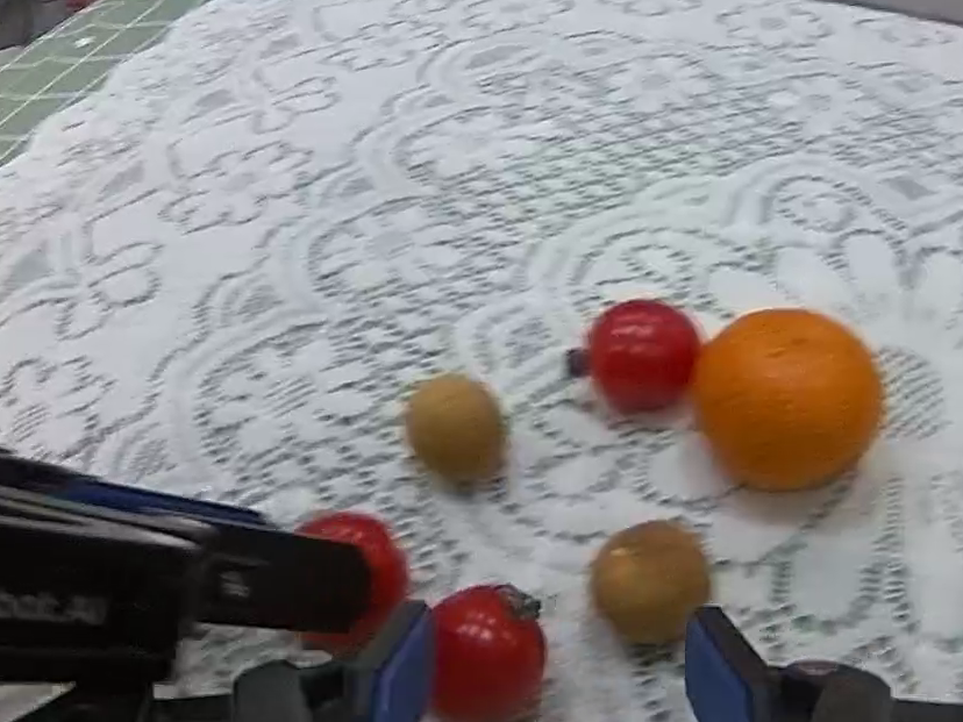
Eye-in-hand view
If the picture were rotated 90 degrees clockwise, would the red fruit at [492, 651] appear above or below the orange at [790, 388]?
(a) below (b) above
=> b
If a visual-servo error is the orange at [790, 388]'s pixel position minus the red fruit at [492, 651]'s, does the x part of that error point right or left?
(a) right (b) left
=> a
